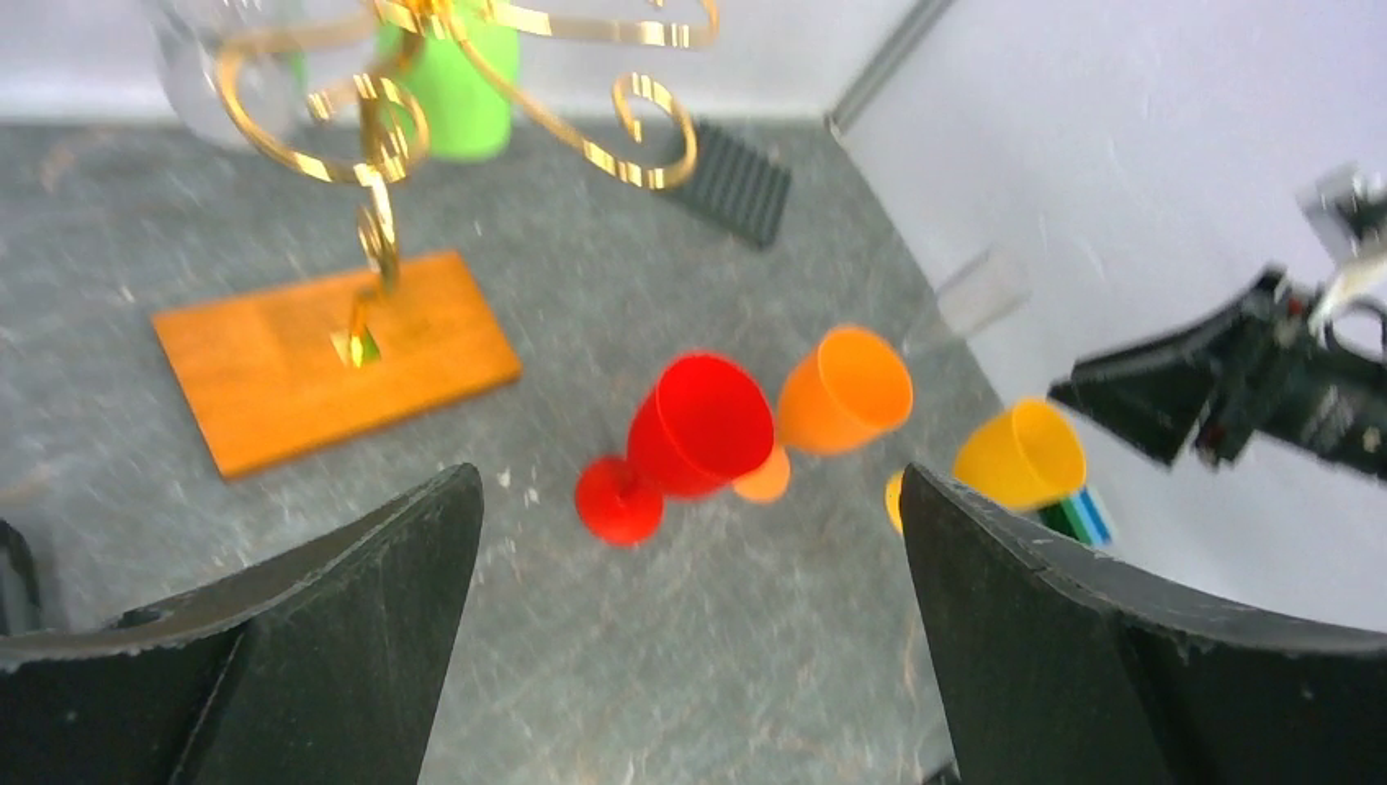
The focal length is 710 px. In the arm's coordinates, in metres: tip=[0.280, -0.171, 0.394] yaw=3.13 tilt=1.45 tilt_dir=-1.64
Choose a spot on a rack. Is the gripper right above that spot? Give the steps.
Rack: at (327, 357)
Spot straight below the gripper: (443, 715)
Error right in the picture ≈ -0.121 m
Error up in the picture ≈ 0.221 m
Picture right, in the arm's axes = (cos(yaw), sin(yaw)) = (cos(3.13), sin(3.13)) = (-1.000, 0.012)
Picture up, in the arm's axes = (-sin(yaw), cos(yaw)) = (-0.012, -1.000)
Move = error right × picture right + error up × picture up = -0.121 × (-1.000, 0.012) + 0.221 × (-0.012, -1.000) = (0.118, -0.222) m
Goal = tip + move = (0.280, -0.171) + (0.118, -0.222) = (0.398, -0.393) m
Distance to move = √(0.118² + (-0.222)²) = 0.251 m
Lined up (within 0.02 m)? 0.251 ≥ 0.02, so no
